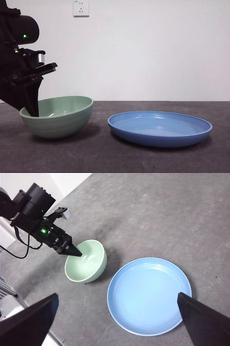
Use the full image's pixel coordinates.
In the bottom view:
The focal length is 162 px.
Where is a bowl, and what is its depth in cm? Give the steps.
Position in the image: (90, 261)
Endpoints: (72, 280), (101, 244)
Span in the image = √((101 - 72)² + (280 - 244)²) = 46 px
Real span ≈ 13.4 cm
Depth = focal length · real span / span in the image = 162 · 13.4 / 46 = 47.2 cm
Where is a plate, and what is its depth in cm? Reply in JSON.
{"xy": [149, 296], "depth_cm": 40.2}
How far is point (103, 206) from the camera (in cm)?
70.6
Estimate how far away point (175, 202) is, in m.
0.586
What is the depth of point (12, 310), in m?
0.509
